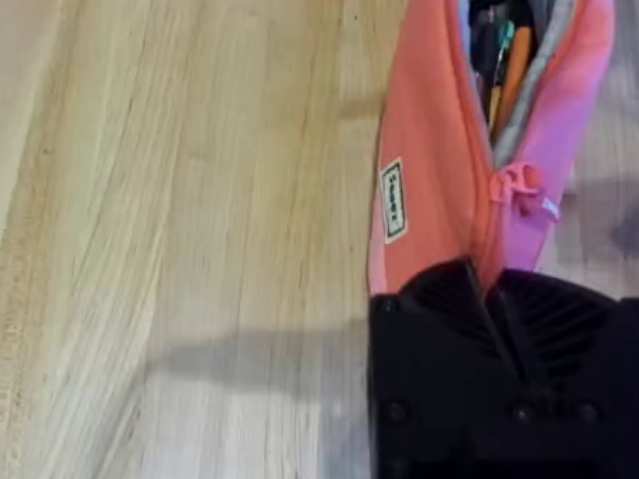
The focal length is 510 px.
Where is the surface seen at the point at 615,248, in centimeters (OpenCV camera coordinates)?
(16.0, 0.5, 26.6)

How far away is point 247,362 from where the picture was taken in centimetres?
26.8

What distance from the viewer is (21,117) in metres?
0.323

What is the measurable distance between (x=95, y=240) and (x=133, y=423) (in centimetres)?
10.2

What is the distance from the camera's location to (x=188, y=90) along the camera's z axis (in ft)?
1.046

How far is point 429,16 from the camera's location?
0.662 feet

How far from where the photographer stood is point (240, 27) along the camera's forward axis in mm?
329

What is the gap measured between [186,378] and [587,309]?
7.69 inches

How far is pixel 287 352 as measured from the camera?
267mm

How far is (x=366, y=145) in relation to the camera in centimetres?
29.7

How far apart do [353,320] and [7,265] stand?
0.192 meters

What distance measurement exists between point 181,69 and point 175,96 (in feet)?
0.062

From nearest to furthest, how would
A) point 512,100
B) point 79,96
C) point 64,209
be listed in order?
point 512,100
point 64,209
point 79,96

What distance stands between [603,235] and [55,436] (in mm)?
302

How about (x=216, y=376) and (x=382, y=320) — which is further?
(x=216, y=376)

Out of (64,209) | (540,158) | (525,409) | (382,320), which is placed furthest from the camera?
(64,209)

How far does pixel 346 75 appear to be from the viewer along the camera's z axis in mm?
312

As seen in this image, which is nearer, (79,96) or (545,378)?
(545,378)

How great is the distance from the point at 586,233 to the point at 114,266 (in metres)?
0.258

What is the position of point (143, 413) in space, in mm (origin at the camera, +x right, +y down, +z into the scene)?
(-88, 88, 266)

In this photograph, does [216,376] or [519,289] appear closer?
[519,289]

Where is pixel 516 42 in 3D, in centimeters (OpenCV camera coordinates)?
(10.5, -10.5, 26.7)

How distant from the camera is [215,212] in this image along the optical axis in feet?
0.964
